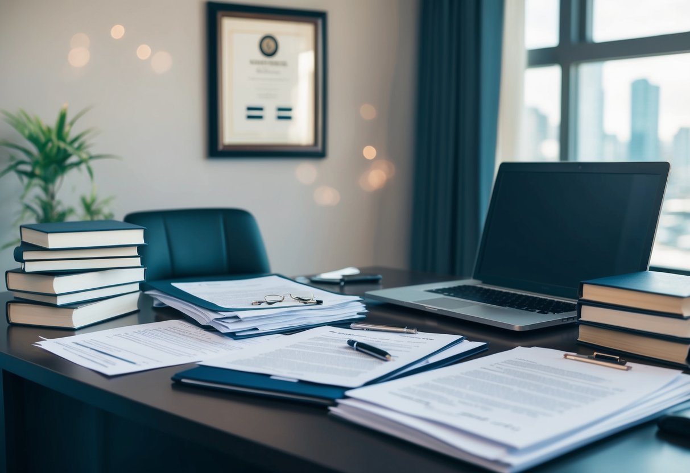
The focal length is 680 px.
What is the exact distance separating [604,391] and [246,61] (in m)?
2.48

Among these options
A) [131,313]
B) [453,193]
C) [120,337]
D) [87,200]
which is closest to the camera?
[120,337]

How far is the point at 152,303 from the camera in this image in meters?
1.37

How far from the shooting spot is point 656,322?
0.92 m

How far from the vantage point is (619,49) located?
8.94 feet

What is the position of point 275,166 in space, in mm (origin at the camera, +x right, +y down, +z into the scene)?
(-315, -316, 3070)

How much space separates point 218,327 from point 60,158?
1.52 m

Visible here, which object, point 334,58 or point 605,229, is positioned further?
point 334,58

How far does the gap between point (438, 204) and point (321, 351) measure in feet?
7.69

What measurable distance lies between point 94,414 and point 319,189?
89.6 inches

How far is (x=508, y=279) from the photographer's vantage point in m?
1.46

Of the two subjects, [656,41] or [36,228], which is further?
[656,41]

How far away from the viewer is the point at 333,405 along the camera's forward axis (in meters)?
0.75

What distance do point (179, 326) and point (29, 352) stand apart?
0.24 m

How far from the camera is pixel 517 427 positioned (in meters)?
0.63

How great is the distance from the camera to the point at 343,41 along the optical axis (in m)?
3.21

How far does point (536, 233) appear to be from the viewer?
143cm

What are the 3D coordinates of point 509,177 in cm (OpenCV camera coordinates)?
(37, -13, 154)

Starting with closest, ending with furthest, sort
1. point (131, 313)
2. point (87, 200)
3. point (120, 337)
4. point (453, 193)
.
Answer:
point (120, 337) → point (131, 313) → point (87, 200) → point (453, 193)

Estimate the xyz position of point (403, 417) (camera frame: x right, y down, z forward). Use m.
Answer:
(0.06, 0.18, 0.67)

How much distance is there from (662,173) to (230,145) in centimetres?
201

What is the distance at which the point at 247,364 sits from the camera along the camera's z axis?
88 centimetres

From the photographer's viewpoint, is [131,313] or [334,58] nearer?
[131,313]
